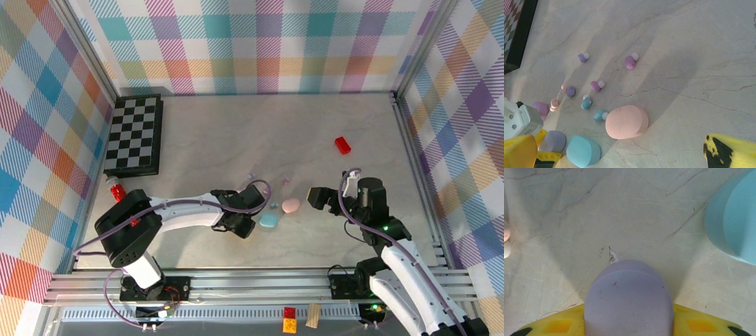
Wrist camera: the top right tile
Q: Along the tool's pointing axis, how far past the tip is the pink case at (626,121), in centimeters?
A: About 10.1 cm
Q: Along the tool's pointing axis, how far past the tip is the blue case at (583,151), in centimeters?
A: About 10.7 cm
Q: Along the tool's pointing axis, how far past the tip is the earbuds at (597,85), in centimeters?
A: About 18.6 cm
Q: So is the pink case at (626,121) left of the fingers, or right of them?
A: Right
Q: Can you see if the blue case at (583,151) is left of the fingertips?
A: Yes
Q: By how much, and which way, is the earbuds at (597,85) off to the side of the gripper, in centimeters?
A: Left by 3.6 cm
